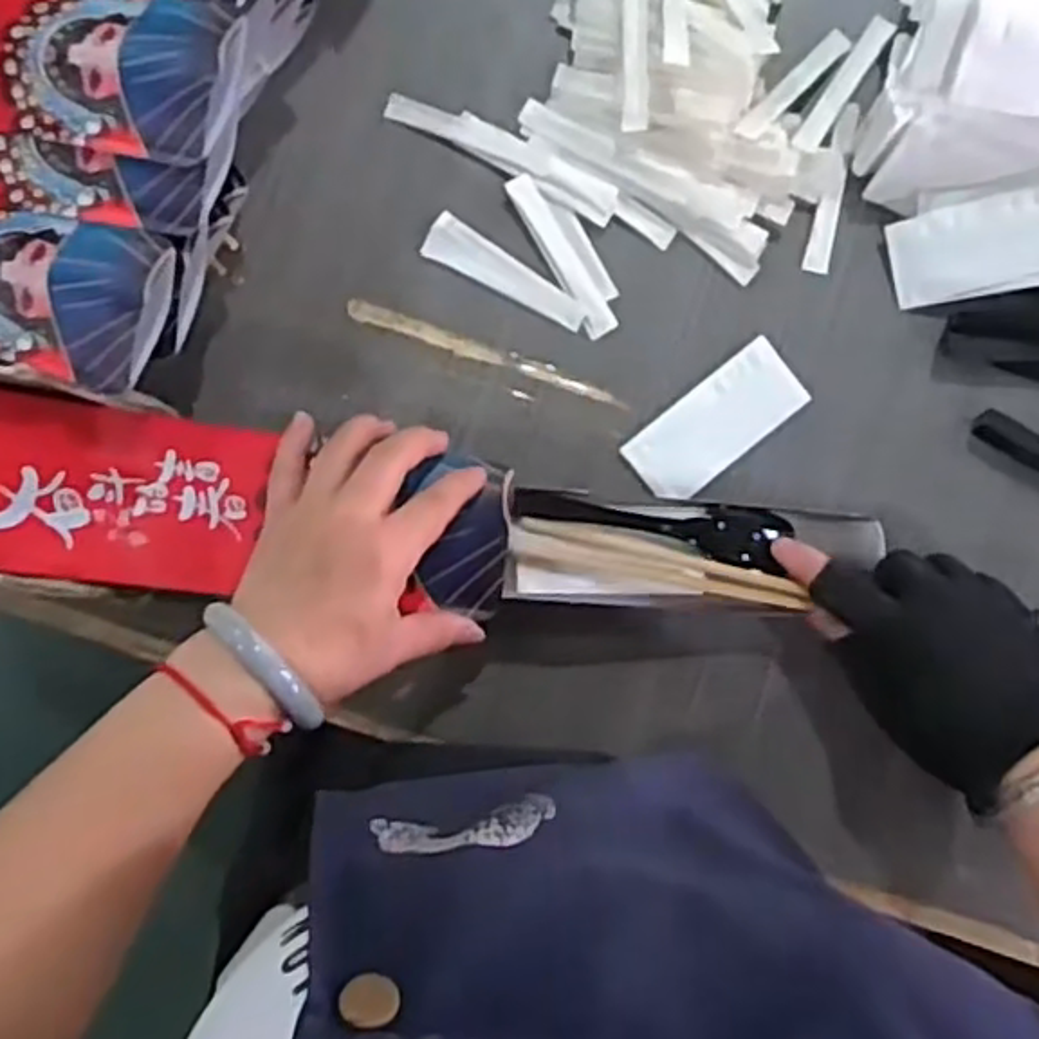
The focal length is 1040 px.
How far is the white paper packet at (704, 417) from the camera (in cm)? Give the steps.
Opposite edges: (641, 481), (786, 363)
True span parallel to the image plane ~ 9.8 cm
Span in pixels = sqrt((786 - 641)**2 + (481 - 363)**2) = 187 px
Depth = focal length * true span / span in pixels = 1040 * 9.8 / 187 = 54.5 cm
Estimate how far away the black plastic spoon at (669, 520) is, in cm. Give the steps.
Opposite edges: (515, 487), (772, 541)
True span parallel to the image plane ~ 13.2 cm
Span in pixels = sqrt((772 - 515)**2 + (541 - 487)**2) = 263 px
Depth = focal length * true span / span in pixels = 1040 * 13.2 / 263 = 52.2 cm
